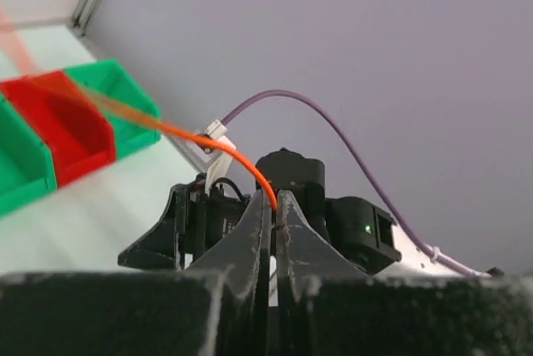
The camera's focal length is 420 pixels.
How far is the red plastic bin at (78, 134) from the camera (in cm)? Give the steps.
Physical span ≈ 18.3 cm
Edges: (34, 76), (93, 170)
Apparent span = sqrt((93 - 34)^2 + (170 - 76)^2) = 111 px
Depth = focal length * physical span / apparent span = 420 * 18.3 / 111 = 69.2 cm
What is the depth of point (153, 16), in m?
0.897
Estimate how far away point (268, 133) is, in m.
0.878
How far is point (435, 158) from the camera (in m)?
0.754
